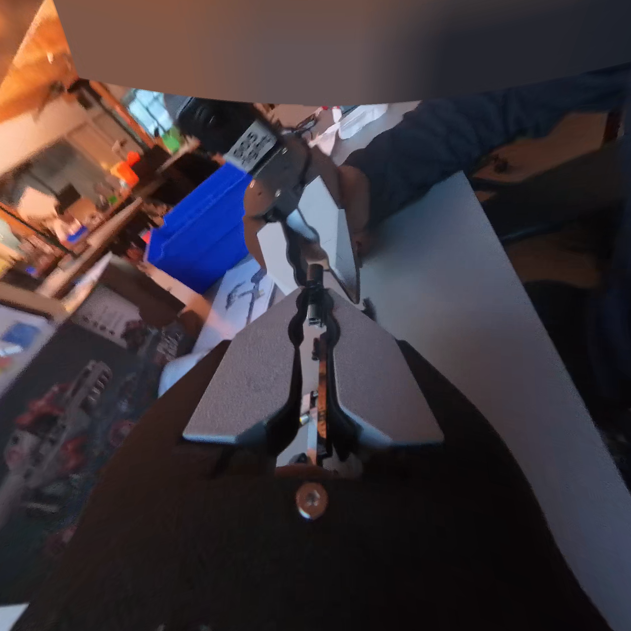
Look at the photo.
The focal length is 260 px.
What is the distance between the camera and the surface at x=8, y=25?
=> 289.6 centimetres
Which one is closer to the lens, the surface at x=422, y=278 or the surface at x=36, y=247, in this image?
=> the surface at x=422, y=278
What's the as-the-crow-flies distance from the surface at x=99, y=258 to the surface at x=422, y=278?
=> 198.2 centimetres
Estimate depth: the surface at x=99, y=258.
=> 160.4 centimetres
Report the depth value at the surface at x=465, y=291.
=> 21.5 centimetres
